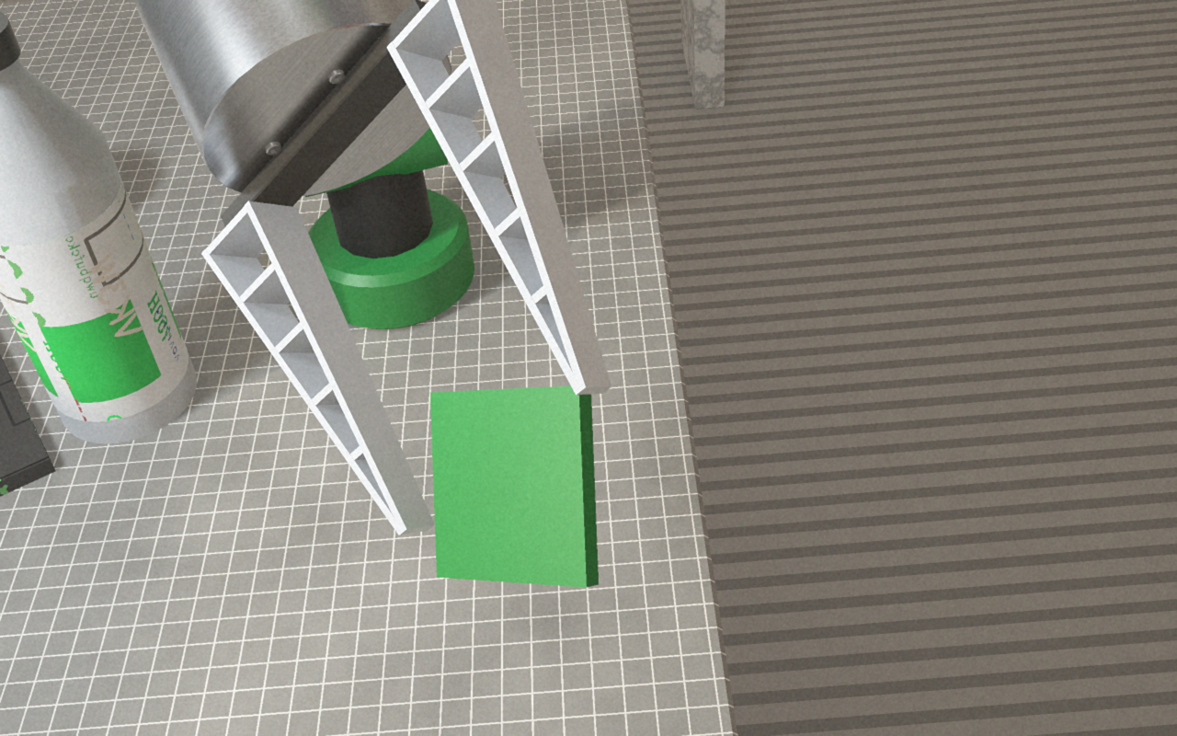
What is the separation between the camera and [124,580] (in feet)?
1.767

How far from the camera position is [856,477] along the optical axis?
1.606 metres

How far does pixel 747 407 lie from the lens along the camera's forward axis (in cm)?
170.8

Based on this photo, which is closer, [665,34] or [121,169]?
[121,169]

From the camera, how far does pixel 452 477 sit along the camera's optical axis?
36.7cm

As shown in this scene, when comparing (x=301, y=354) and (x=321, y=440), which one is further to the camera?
(x=321, y=440)

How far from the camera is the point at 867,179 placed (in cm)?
206.2

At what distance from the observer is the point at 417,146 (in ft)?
1.926

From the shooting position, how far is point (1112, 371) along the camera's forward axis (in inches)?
67.37

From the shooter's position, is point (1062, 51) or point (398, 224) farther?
point (1062, 51)

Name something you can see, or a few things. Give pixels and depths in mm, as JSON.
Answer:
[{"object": "tile", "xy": [515, 486], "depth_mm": 353}]

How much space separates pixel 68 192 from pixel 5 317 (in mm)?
193

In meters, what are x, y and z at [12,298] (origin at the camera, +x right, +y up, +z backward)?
(-0.245, 0.030, -0.542)

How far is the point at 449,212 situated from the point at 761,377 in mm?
1139

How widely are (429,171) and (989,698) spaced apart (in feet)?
3.079

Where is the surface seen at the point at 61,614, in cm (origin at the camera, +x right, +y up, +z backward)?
(-21.8, -10.2, -52.8)

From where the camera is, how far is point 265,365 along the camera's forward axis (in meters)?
0.631

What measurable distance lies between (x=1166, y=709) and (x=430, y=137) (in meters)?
1.121
